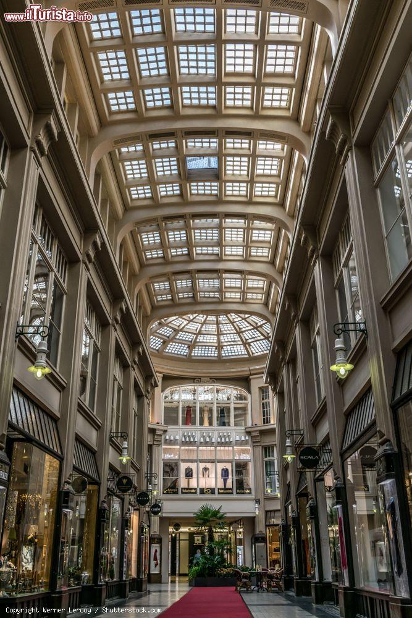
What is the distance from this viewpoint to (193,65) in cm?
1697

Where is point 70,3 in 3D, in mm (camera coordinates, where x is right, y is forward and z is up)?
(-3133, 13031, 7074)

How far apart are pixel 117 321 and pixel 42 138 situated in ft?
35.8

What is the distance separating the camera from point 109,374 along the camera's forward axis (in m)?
20.2

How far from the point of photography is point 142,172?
21.3m

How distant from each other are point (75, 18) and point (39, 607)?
495 inches

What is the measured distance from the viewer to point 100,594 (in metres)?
17.3

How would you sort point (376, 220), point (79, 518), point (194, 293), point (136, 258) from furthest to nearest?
point (194, 293) → point (136, 258) → point (79, 518) → point (376, 220)

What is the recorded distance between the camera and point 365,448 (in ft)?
39.6

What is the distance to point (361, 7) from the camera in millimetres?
10070

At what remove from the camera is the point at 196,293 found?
1220 inches

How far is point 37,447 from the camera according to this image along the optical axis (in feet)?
39.3

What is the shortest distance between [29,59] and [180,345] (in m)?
32.1

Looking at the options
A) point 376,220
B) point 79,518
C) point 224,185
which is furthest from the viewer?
point 224,185

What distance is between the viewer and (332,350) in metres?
15.5

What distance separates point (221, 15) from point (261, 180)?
7.65m

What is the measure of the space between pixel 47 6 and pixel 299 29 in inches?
268

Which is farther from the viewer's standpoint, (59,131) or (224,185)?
(224,185)

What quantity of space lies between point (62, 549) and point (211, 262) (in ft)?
55.0

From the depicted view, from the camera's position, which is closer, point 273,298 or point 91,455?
point 91,455

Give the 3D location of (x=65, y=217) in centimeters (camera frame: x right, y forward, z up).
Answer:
(-373, 1490, 243)

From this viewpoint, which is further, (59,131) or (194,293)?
(194,293)

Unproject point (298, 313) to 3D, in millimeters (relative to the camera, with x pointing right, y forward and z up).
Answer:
(3560, 21766, -155)
